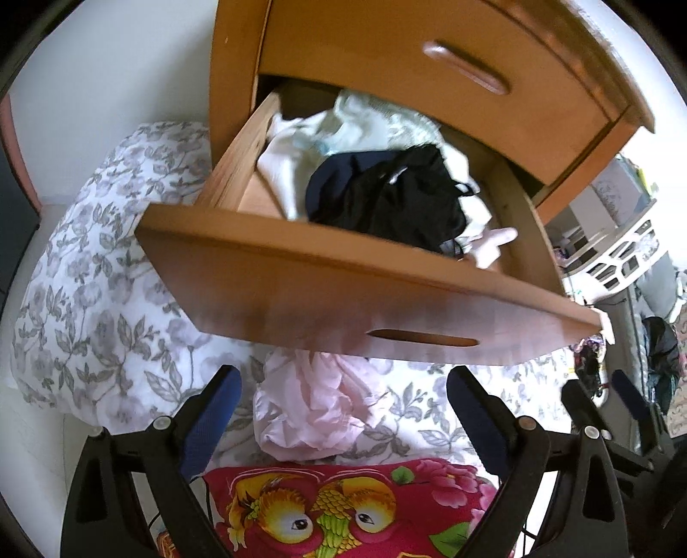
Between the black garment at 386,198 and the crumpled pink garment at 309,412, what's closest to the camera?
the black garment
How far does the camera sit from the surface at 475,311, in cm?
approximately 14.5 centimeters
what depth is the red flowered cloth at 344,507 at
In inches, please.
approximately 6.4 inches
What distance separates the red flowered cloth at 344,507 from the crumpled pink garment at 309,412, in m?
approximately 0.120 meters
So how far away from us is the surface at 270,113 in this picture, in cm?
approximately 21.8 centimeters
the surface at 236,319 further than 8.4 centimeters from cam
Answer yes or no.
yes
